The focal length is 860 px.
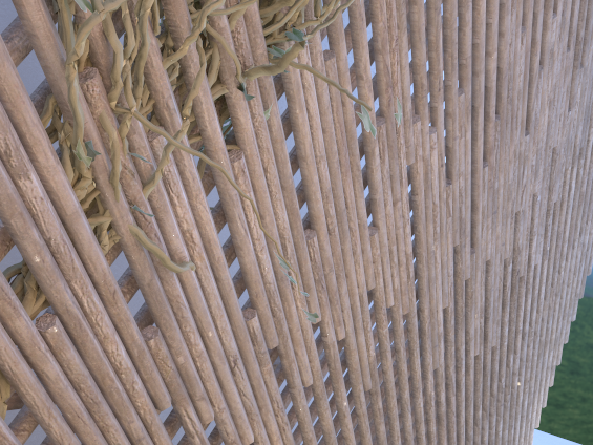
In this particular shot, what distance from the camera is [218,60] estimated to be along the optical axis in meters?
1.51

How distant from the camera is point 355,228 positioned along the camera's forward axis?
204 centimetres

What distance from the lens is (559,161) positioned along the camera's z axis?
3441mm

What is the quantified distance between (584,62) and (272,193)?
1.99 metres

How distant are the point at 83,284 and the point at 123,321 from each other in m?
0.11

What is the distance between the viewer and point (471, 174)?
8.85 ft

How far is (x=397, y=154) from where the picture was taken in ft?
7.03

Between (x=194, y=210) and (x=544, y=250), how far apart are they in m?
2.42

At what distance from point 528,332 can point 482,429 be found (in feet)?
1.58

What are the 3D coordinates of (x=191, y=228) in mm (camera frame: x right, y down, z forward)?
(-167, 10, 1492)

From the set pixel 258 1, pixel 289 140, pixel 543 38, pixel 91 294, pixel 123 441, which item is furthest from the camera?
pixel 289 140

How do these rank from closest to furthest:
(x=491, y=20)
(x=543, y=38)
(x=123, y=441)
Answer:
(x=123, y=441)
(x=491, y=20)
(x=543, y=38)

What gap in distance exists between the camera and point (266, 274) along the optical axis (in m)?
1.74

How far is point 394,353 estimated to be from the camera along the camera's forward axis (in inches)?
103

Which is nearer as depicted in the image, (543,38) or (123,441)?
(123,441)

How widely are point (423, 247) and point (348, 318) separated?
1.36ft

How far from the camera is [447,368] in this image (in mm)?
2950

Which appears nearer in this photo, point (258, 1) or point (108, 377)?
point (108, 377)

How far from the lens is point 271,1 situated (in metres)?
1.61

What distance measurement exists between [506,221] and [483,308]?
27 centimetres

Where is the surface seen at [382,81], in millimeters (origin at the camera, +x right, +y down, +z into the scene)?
(174, -260, 2027)

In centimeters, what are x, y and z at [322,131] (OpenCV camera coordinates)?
(5, -15, 185)

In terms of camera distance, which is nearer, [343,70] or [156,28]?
[156,28]
